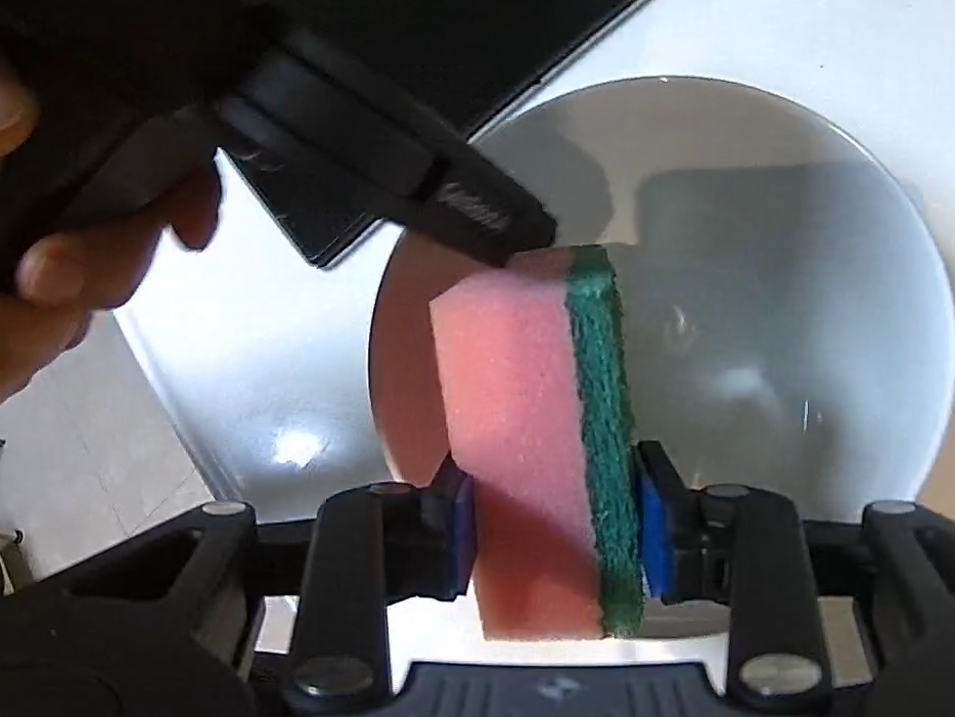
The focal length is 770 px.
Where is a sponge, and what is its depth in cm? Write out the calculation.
Position in the image: (531, 357)
Edge pixels: (453, 456), (630, 438)
Apparent size = sqrt((630 - 453)^2 + (456 - 438)^2) = 178 px
Physical size: about 2.8 cm
Distance = focal length * physical size / apparent size = 770 * 2.8 / 178 = 12.1 cm
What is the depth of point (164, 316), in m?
0.314
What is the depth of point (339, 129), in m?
0.123
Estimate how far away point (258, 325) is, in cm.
30.3
